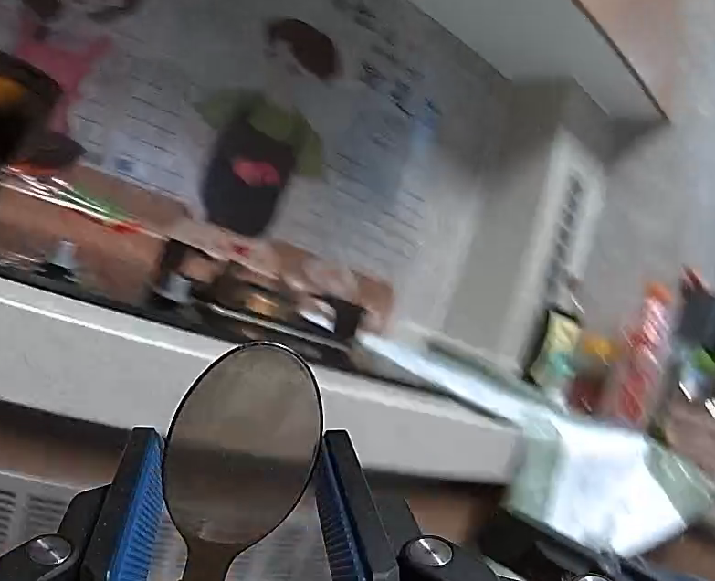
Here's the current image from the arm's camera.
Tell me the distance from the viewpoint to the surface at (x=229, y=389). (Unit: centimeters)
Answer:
It's 13.7 centimeters away.
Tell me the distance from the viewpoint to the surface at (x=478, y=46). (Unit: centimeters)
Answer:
It's 116.2 centimeters away.
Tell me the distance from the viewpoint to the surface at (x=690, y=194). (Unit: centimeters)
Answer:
It's 105.4 centimeters away.
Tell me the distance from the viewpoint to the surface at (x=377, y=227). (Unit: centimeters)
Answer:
It's 111.8 centimeters away.
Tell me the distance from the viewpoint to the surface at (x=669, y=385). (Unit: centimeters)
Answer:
It's 94.5 centimeters away.
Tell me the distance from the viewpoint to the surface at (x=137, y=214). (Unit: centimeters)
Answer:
It's 83.7 centimeters away.
